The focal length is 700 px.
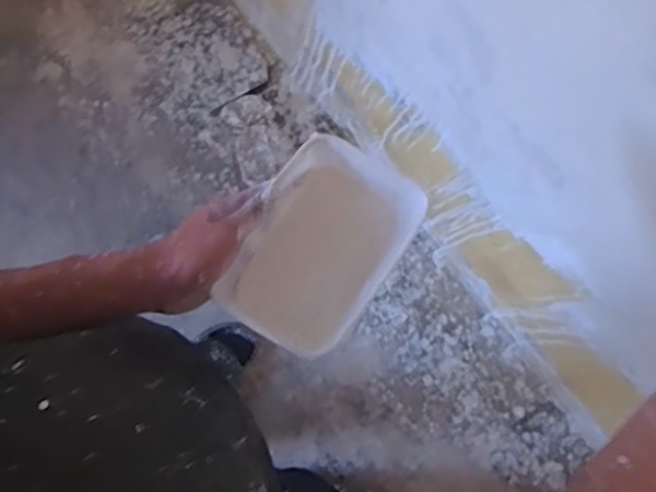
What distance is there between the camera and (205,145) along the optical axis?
147.4cm

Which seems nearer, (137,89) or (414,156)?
(414,156)

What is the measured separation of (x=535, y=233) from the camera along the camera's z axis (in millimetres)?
1062

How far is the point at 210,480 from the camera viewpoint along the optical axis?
39.9 centimetres

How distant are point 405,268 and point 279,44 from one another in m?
0.542

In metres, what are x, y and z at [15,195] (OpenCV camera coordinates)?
(-0.633, -0.103, 1.413)

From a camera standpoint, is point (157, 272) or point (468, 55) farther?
point (468, 55)

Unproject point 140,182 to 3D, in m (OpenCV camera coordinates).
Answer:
(-0.389, -0.133, 1.452)

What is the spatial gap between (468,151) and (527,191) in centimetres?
11.8

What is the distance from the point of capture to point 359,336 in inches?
58.02

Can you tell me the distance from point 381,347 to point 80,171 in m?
0.720

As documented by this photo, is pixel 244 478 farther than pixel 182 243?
No

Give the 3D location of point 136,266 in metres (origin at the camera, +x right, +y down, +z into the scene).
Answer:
(-0.144, 0.015, 0.524)

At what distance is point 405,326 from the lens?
4.920ft

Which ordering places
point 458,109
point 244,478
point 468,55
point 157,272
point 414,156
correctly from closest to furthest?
point 244,478, point 157,272, point 468,55, point 458,109, point 414,156

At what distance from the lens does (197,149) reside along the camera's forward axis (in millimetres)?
1469

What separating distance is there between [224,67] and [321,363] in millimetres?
657

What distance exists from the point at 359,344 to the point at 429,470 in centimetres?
30.7

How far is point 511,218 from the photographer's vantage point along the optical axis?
43.19 inches

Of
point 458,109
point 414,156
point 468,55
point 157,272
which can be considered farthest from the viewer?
point 414,156

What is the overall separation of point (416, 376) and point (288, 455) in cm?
31.3

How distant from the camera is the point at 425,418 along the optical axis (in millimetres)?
1481

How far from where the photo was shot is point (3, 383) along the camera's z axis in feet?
0.965
